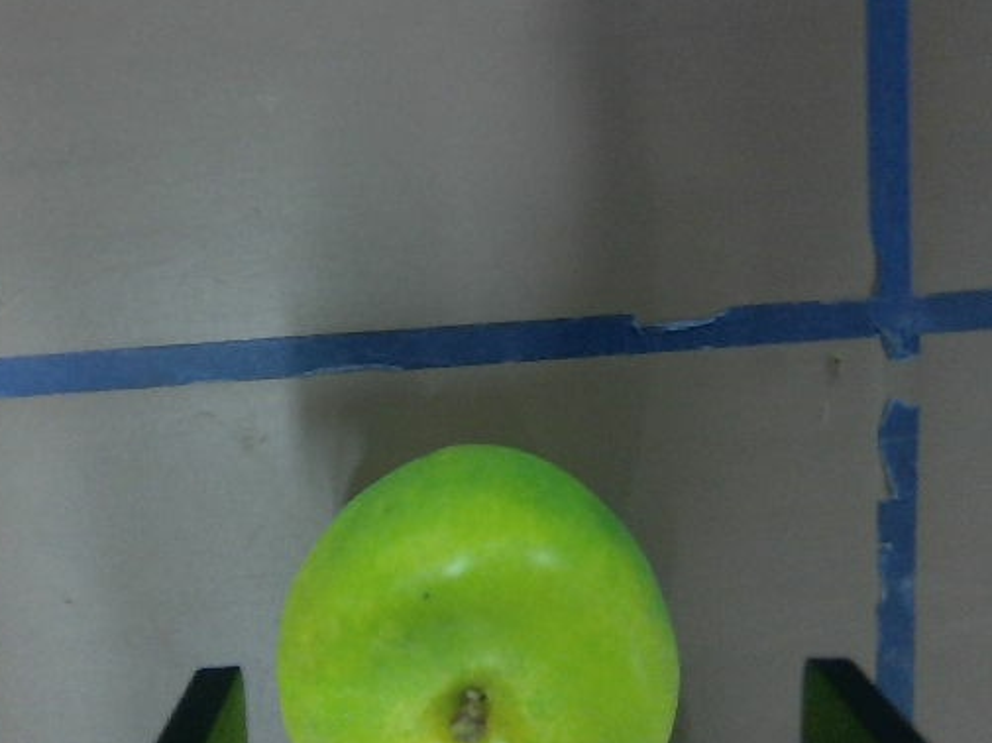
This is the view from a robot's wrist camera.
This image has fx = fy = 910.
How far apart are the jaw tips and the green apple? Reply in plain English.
Estimated at 0.010m.
